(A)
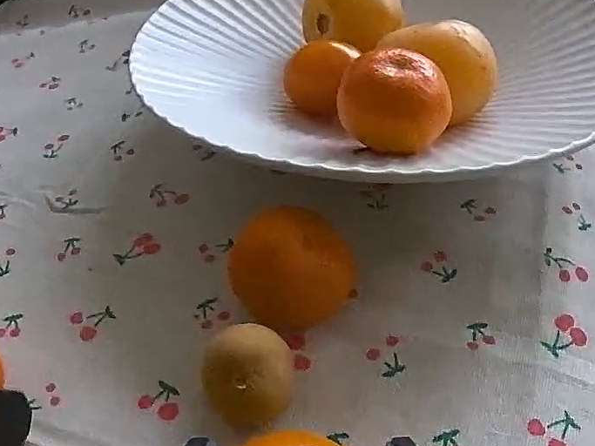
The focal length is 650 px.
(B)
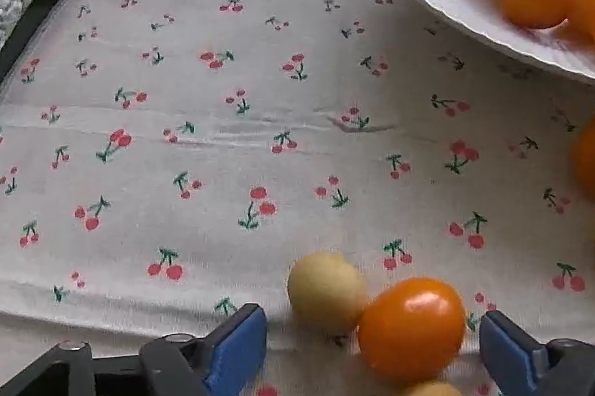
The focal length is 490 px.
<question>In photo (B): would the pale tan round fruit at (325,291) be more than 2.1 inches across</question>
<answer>no</answer>
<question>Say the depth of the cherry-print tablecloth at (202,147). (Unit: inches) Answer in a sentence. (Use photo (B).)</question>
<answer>The distance between the lens and the cherry-print tablecloth at (202,147) is 7.8 inches.</answer>
